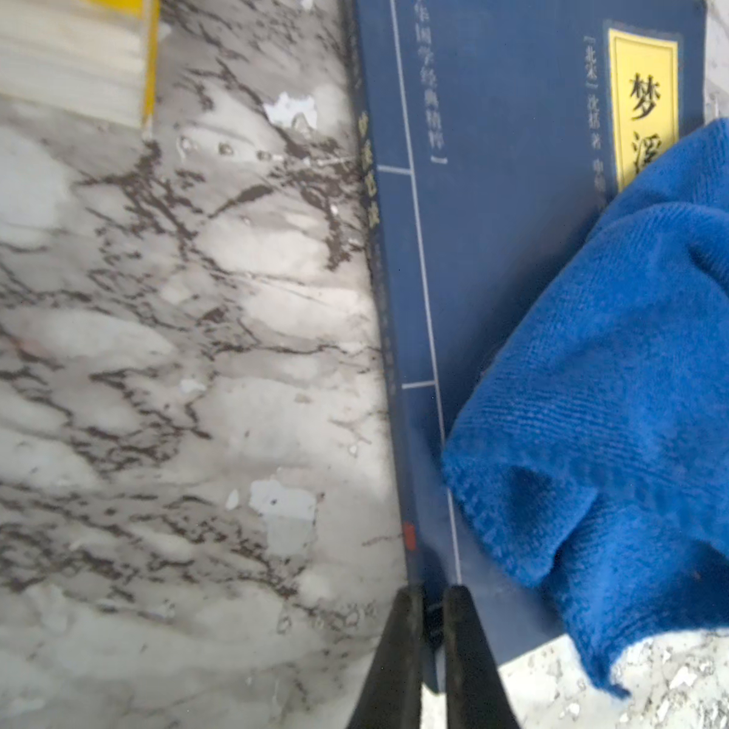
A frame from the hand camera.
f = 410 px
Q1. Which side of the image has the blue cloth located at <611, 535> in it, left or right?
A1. Right

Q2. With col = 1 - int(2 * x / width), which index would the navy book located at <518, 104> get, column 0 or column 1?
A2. Column 0

